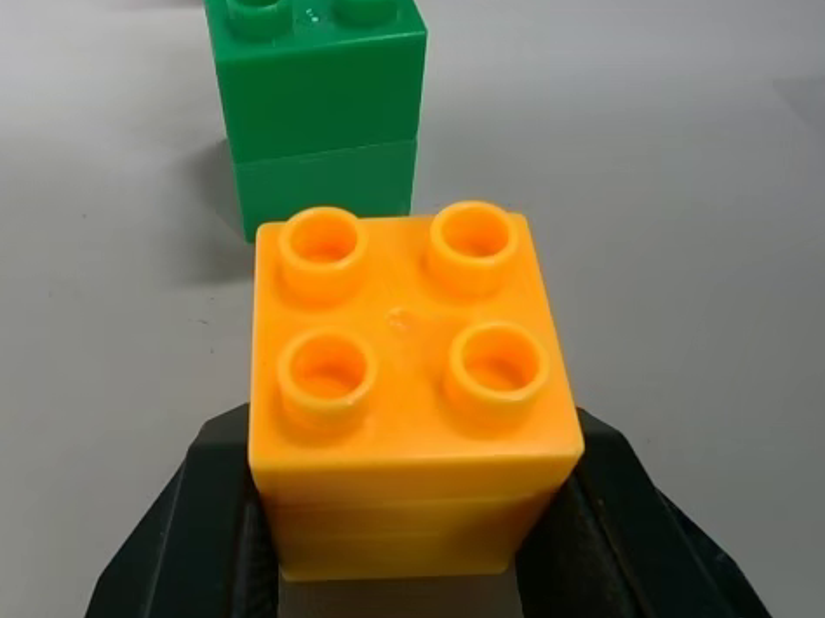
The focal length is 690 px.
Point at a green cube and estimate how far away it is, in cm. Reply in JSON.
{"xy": [317, 86], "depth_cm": 9.8}
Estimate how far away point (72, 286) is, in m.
0.117
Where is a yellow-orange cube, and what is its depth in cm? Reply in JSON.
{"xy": [408, 390], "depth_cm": 7.0}
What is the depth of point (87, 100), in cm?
14.2
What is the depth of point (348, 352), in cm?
6.8
